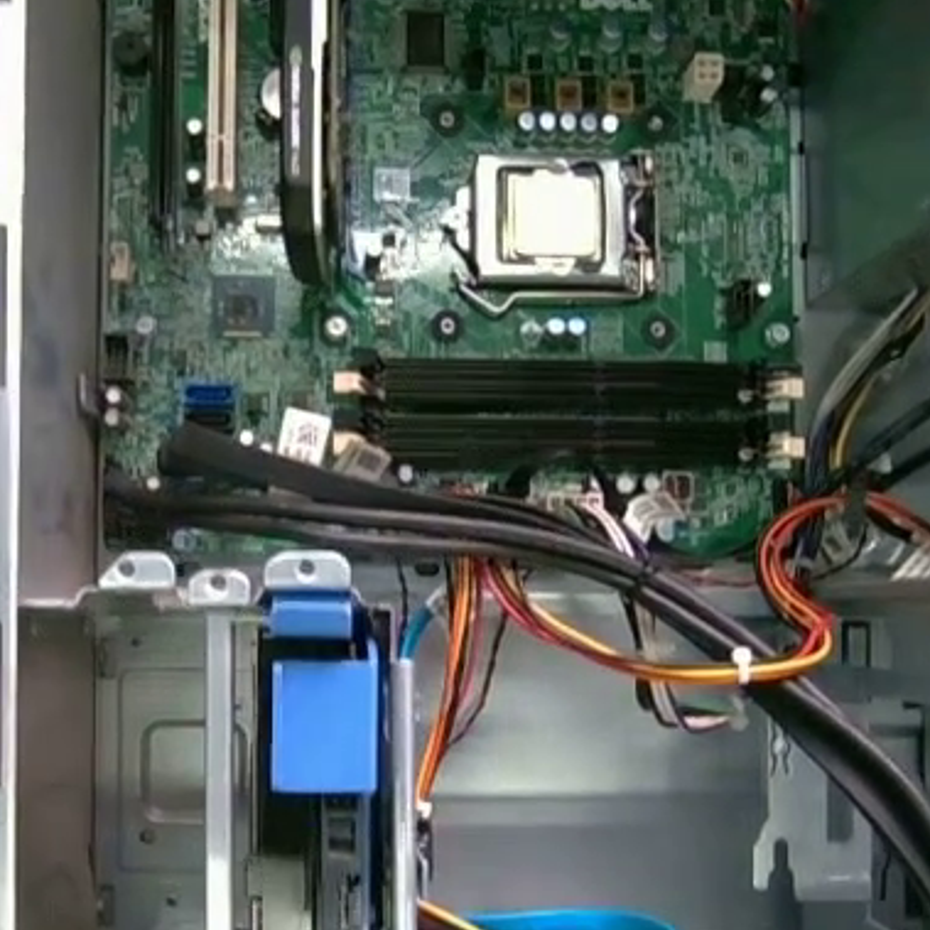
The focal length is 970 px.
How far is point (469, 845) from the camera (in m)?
0.35
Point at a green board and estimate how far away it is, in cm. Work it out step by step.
Position in the image: (209, 305)
Edges: (106, 235), (791, 235)
Size in pixels = 791 - 106 = 685 px
Real size ≈ 24.3 cm
Depth = focal length * real size / size in pixels = 970 * 24.3 / 685 = 34.4 cm
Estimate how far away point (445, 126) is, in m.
0.34
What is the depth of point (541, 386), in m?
0.33
